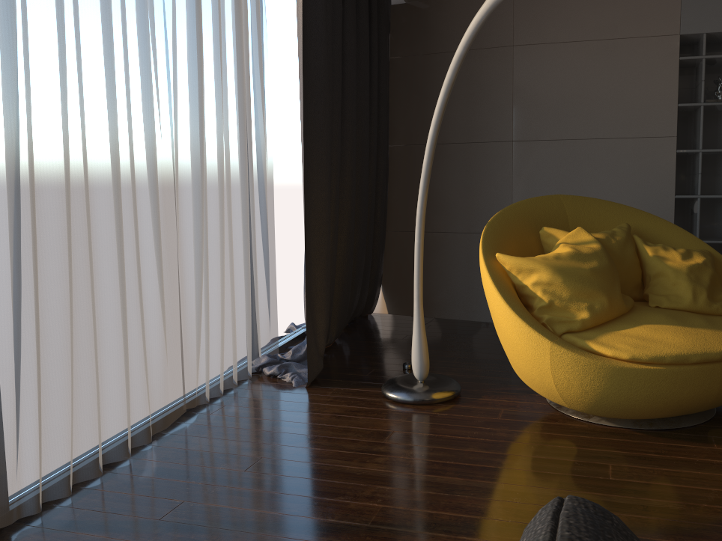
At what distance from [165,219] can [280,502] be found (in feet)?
4.33

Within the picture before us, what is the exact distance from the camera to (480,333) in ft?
15.4

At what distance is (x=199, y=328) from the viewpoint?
3.15 metres

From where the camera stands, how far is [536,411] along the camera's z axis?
3.03 m

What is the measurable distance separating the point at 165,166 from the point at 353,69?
1710mm

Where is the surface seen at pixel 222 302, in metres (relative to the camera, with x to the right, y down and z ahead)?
(-0.68, 0.16, 3.37)

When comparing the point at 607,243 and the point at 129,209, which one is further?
the point at 607,243

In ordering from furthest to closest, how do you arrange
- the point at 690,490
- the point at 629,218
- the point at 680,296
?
the point at 629,218 → the point at 680,296 → the point at 690,490

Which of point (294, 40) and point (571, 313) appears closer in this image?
point (571, 313)

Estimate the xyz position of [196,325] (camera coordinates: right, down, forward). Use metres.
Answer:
(-0.75, 0.25, 3.14)

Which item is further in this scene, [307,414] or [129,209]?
[307,414]

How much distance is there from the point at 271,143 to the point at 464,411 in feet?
6.44

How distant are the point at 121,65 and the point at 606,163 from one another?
334 centimetres

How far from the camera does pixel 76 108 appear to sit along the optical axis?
2368mm

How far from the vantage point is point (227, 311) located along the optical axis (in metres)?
3.49

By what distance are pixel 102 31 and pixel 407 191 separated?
3146mm

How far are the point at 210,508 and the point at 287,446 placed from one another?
0.54 m

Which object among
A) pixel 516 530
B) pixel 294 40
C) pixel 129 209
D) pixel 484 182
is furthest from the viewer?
pixel 484 182

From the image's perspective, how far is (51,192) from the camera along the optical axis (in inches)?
89.1

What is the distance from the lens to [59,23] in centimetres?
223

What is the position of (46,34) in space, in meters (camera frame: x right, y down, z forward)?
(-1.00, -0.76, 2.22)

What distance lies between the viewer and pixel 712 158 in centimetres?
466

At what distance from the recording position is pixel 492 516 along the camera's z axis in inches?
81.5
